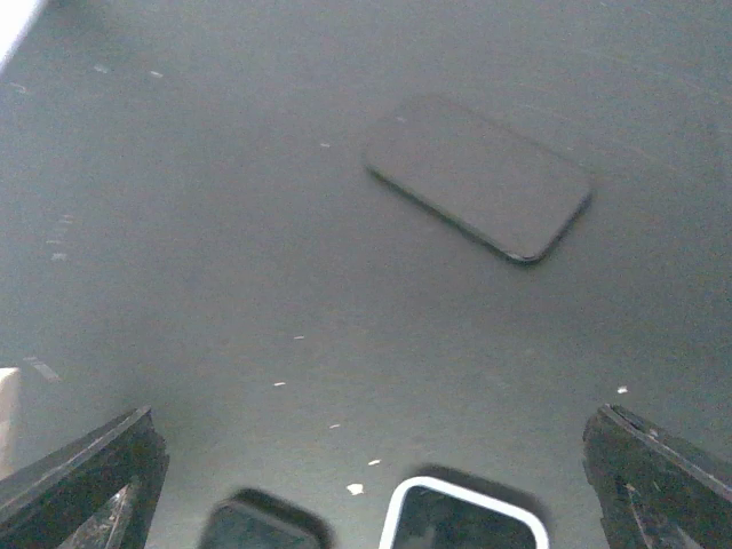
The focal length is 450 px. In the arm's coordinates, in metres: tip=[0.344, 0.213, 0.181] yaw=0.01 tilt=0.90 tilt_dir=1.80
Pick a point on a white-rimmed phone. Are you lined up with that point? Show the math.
White-rimmed phone: pixel (432, 514)
Spot straight below the gripper: (457, 457)
Gap right in the image ≈ -0.013 m
Gap up in the image ≈ -0.028 m
Image right, in the arm's axes = (cos(yaw), sin(yaw)) = (cos(0.01), sin(0.01)) = (1.000, 0.010)
Image up, in the arm's axes = (-sin(yaw), cos(yaw)) = (-0.010, 1.000)
Move = gap right × image right + gap up × image up = -0.013 × (1.000, 0.010) + (-0.028) × (-0.010, 1.000) = (-0.013, -0.028) m
New position = tip + move = (0.344, 0.213) + (-0.013, -0.028) = (0.331, 0.185) m
Length of the move = √((-0.013)² + (-0.028)²) = 0.031 m
Lined up (within 0.02 m)? 0.031 ≥ 0.02, so no
